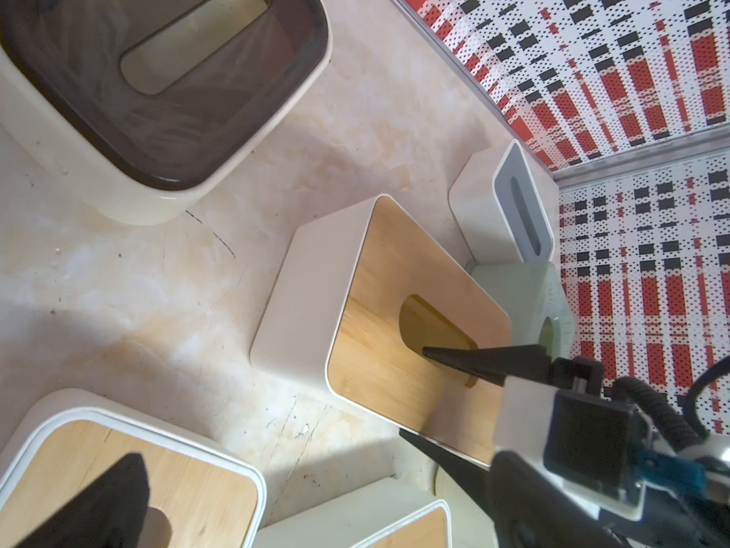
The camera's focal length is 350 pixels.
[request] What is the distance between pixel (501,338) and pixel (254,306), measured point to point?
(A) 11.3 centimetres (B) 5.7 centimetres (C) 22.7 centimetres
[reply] (C) 22.7 centimetres
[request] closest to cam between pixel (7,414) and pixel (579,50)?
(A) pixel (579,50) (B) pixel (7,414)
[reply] (B) pixel (7,414)
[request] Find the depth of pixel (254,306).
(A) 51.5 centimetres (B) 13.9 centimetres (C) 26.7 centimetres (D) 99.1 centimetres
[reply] (C) 26.7 centimetres
